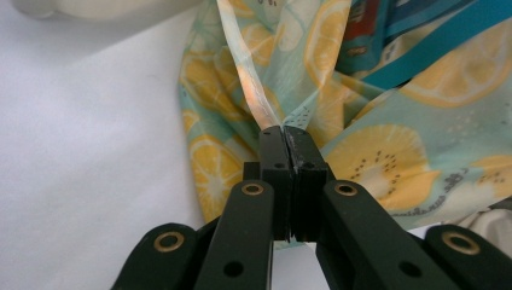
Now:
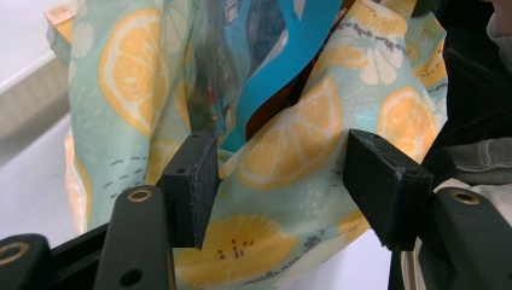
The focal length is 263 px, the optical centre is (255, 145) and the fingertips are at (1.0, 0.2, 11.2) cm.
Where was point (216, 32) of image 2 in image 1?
out of view
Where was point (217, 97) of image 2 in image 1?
[381, 26]
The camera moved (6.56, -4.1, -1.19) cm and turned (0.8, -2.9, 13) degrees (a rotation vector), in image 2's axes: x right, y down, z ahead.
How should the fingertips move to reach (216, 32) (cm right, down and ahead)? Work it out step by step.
Match in image 1: out of view, so can't triangulate
Estimated depth: about 11.5 cm
Right of the camera = (x - centre x) * depth / focal length = (216 - 255) * 11.5 / 263 = -1.7 cm
Down from the camera = (y - centre y) * depth / focal length = (32 - 145) * 11.5 / 263 = -4.9 cm
Offset = (right, down, depth) - fingertips = (-1.7, -4.9, 11.5) - (1.0, 0.2, 11.2) = (-2.7, -5.1, 0.3) cm
Is that point where the fingertips would close? no
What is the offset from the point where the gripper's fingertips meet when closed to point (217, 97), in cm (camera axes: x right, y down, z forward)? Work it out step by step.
Match in image 1: (381, 26)
Lens distortion: small
Corrected for the turn = (381, 26) rotated by (-0.8, 2.9, -13) degrees = (366, 1)
Disparity in x = 366 - 217 = 149 px
Pixels from centre = 366 - 255 = 111 px
Depth = (focal length * move right - pixels from centre * move ahead) / disparity = (263 * 6.56 - 111 * (-1.19)) / 149 = (1725.28 - (-132.09)) / 149 = 1857.37 / 149 = 12.5 cm
Right of the camera = (x - centre x) * depth / focal length = (217 - 255) * 12.5 / 263 = -1.8 cm
Down from the camera = (y - centre y) * depth / focal length = (97 - 145) * 12.5 / 263 = -2.3 cm
Offset = (right, down, depth) - fingertips = (-1.8, -2.3, 12.5) - (1.0, 0.2, 11.2) = (-2.8, -2.5, 1.3) cm
Is that point where the fingertips would close? no
